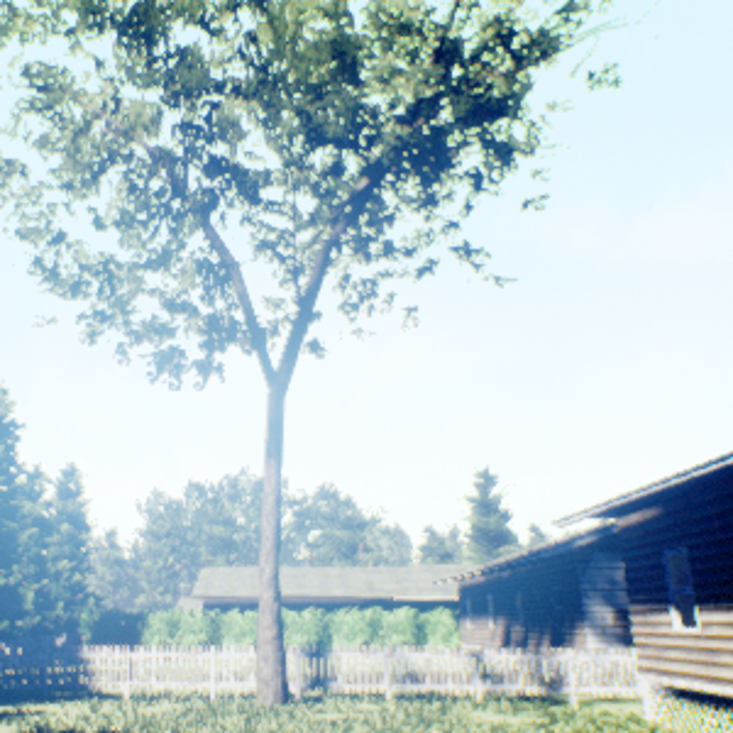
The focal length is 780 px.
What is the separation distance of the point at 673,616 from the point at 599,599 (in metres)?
10.7

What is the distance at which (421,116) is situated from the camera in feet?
73.8

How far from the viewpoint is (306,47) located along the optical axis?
19.8 metres

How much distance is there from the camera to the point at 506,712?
19.0m

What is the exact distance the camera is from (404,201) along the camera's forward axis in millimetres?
27523

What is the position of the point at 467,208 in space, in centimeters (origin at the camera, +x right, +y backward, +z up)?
(294, -2703, 503)

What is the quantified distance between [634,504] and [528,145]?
12880mm

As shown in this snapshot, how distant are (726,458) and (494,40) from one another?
48.5ft

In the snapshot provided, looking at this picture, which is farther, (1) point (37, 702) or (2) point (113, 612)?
(2) point (113, 612)

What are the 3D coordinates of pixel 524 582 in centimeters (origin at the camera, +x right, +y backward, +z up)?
(601, -3331, -888)

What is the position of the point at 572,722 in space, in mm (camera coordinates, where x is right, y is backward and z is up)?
(4239, -17723, -7719)

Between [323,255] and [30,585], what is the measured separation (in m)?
27.9

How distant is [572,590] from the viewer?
2778 cm

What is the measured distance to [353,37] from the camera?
1885 cm

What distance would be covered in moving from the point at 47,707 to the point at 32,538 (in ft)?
81.1

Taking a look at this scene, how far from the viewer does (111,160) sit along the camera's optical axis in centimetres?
2259

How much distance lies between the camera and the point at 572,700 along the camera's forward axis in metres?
22.2

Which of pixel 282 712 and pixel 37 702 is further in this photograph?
pixel 37 702

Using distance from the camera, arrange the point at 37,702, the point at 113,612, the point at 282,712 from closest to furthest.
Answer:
the point at 282,712 < the point at 37,702 < the point at 113,612

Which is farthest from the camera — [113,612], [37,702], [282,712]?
[113,612]

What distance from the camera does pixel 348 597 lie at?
4906 cm

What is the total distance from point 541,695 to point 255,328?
13864 millimetres
